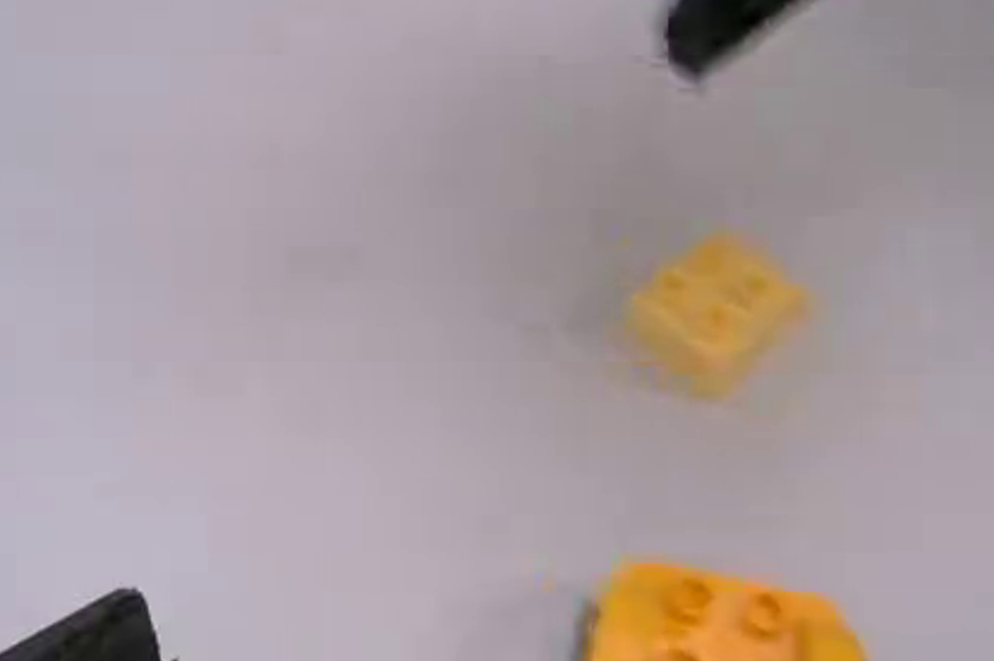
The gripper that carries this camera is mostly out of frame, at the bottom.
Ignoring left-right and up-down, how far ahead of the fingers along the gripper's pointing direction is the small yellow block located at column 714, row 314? roughly 16 centimeters
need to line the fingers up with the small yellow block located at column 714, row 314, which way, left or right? right
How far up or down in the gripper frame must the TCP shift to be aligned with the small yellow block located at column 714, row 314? 5 centimeters down
